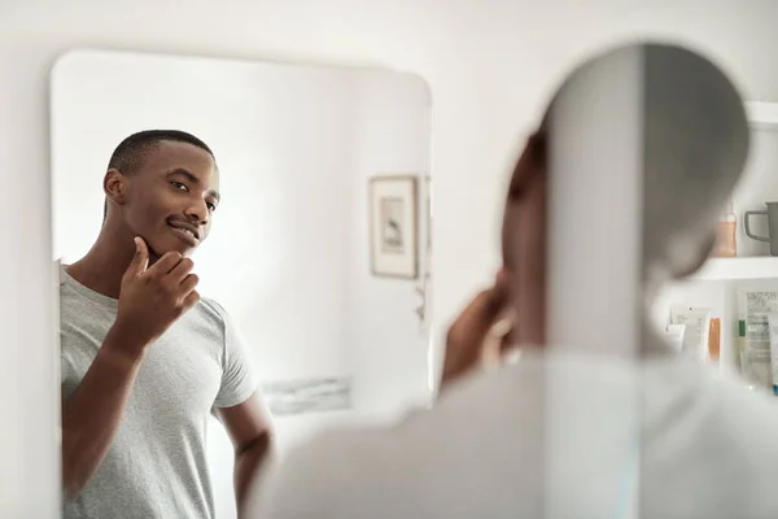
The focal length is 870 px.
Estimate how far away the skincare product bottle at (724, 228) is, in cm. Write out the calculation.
Endpoints: (730, 198), (730, 257)
Real size ≈ 7.4 cm
Size in the image = 257 - 198 = 59 px
Distance = focal length * real size / size in the image = 870 * 7.4 / 59 = 109.1 cm
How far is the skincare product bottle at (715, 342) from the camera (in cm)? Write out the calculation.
Endpoints: (714, 317), (714, 361)
Real size ≈ 5.9 cm
Size in the image = 361 - 317 = 44 px
Distance = focal length * real size / size in the image = 870 * 5.9 / 44 = 116.7 cm
